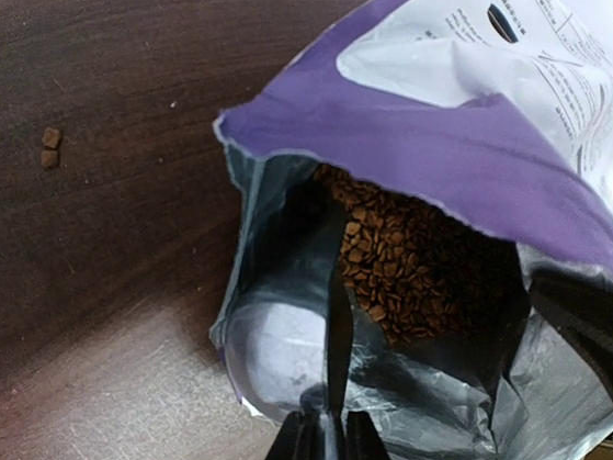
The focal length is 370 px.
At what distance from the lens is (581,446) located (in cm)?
9.1

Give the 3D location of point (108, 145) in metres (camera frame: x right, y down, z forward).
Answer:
(-0.089, -0.038, 0.147)

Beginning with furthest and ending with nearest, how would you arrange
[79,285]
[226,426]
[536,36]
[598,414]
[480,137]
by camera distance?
[226,426], [79,285], [536,36], [598,414], [480,137]

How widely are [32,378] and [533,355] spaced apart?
209 mm

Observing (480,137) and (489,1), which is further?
(489,1)

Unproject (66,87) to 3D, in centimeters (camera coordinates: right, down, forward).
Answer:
(-11.0, -6.5, 13.6)

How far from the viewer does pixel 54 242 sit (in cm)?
13.3

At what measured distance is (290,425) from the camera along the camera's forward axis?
3.16 inches

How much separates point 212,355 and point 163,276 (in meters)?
0.045

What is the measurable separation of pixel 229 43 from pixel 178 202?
0.302 ft

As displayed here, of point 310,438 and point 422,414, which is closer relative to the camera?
point 310,438

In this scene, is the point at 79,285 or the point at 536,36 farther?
the point at 79,285

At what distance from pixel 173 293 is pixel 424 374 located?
129 mm

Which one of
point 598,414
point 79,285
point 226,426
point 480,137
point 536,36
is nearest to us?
point 480,137

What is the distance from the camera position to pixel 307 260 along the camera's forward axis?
116 millimetres

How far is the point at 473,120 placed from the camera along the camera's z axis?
0.067m

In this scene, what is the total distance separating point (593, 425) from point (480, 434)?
2.38 inches

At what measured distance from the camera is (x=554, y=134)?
0.081m

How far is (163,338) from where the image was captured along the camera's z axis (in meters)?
0.157

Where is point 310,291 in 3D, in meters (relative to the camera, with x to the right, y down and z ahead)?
(0.001, 0.017, 0.102)

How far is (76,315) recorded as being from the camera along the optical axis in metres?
0.136

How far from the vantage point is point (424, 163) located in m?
0.061
